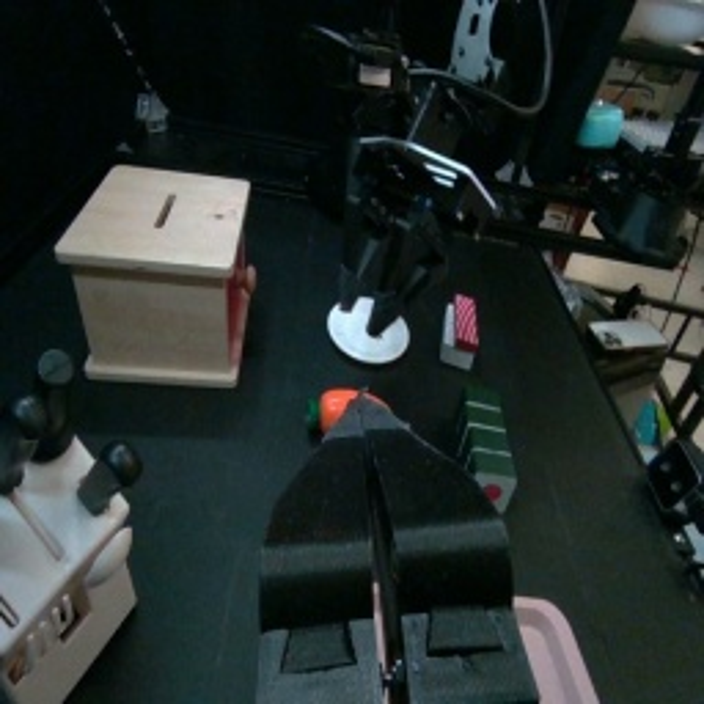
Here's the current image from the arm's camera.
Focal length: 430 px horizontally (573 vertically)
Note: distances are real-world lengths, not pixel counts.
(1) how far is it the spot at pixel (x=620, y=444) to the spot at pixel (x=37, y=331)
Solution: 647 millimetres
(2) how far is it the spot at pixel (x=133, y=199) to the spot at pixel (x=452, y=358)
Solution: 375 millimetres
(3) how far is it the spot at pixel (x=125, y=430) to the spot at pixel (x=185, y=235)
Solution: 149 millimetres
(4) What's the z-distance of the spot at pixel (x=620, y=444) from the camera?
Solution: 470 millimetres
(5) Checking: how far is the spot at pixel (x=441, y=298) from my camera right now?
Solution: 601 millimetres
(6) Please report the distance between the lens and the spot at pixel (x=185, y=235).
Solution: 411 millimetres
